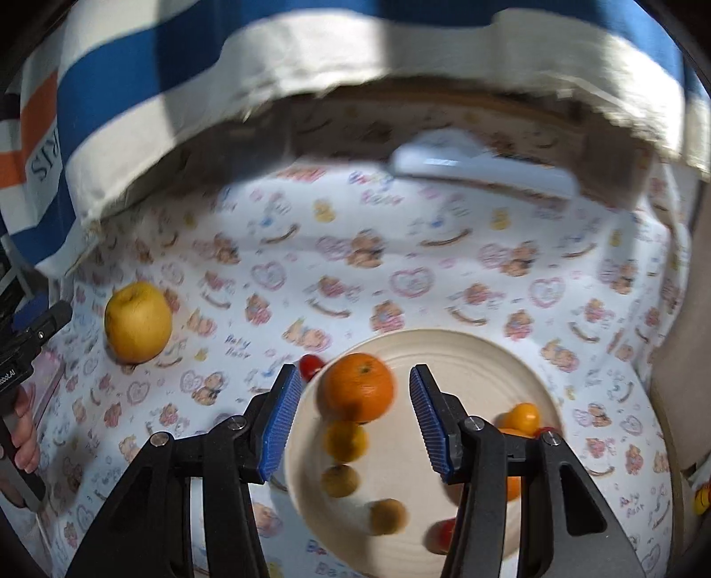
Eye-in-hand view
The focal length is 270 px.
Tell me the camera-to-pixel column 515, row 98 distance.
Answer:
That's 226 millimetres.
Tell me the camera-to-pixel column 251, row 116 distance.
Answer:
That's 169 millimetres.
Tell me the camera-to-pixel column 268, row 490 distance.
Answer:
That's 151 millimetres.
